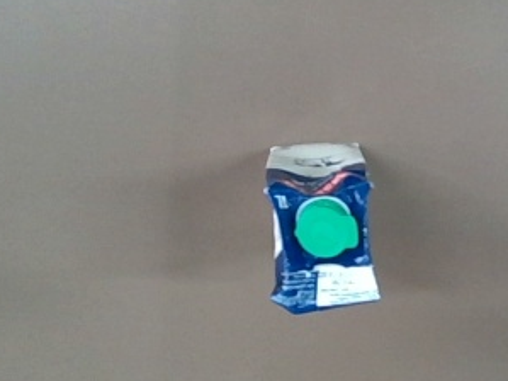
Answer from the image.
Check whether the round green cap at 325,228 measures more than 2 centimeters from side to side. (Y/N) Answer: Y
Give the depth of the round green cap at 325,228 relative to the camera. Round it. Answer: Approximately 38 centimeters.
